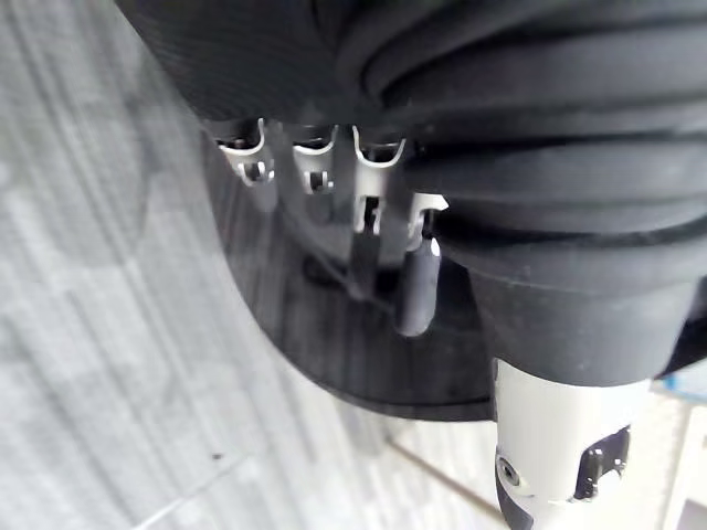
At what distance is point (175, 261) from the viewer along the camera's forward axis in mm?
513

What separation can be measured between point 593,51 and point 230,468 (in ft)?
2.445

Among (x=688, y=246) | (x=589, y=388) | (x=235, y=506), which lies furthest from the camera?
(x=235, y=506)

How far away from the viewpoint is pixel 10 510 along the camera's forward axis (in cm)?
43.1

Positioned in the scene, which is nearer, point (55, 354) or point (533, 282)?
point (533, 282)

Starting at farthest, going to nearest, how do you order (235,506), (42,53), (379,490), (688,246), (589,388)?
(379,490) → (235,506) → (42,53) → (589,388) → (688,246)

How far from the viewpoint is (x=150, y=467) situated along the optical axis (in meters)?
0.536

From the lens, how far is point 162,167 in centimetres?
48.4

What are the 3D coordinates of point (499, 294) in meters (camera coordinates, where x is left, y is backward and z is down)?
(-0.043, -0.103, 0.006)

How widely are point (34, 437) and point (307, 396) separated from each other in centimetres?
42.1

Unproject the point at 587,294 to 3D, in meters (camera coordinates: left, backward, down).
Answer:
(-0.056, -0.082, 0.004)

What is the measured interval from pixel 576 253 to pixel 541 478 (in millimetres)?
120

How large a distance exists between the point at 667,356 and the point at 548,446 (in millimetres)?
57

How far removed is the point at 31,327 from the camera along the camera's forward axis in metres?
0.424

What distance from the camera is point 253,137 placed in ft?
0.376

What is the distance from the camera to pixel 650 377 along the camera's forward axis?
0.105 m

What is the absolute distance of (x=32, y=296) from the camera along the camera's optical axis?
0.420 m

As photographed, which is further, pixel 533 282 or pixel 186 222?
pixel 186 222

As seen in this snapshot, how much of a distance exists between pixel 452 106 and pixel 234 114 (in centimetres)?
7.5

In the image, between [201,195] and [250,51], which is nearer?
[250,51]

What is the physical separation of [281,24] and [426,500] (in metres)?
1.267

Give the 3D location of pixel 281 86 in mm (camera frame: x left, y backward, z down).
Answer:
(22, -94, -54)

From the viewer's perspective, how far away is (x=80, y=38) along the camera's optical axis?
1.332 feet
